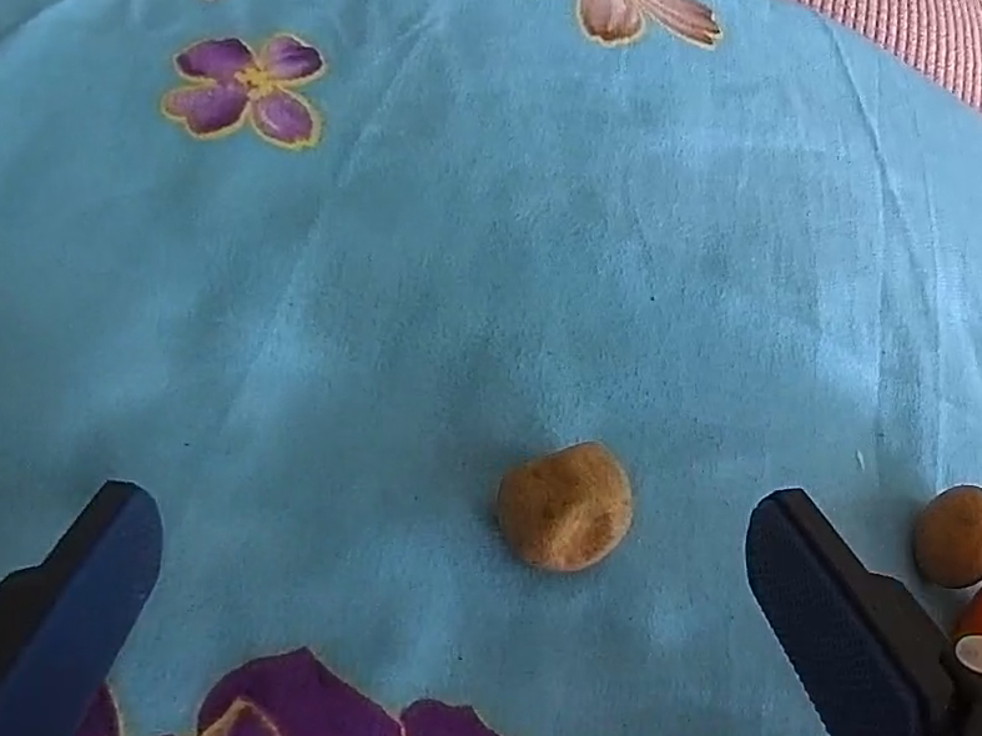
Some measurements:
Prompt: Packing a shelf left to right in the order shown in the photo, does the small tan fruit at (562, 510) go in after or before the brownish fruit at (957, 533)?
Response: before

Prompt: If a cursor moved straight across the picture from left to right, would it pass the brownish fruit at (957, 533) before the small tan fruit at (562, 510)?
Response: no

